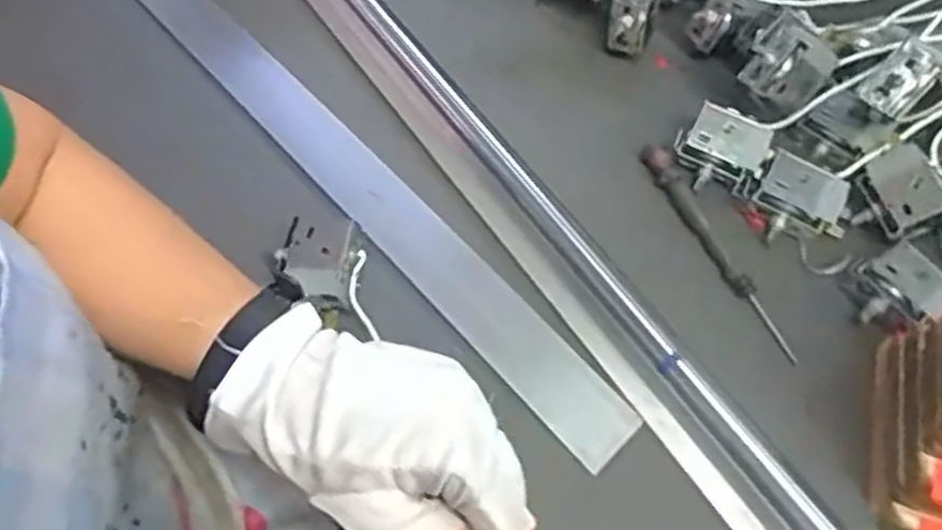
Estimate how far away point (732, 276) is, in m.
0.438
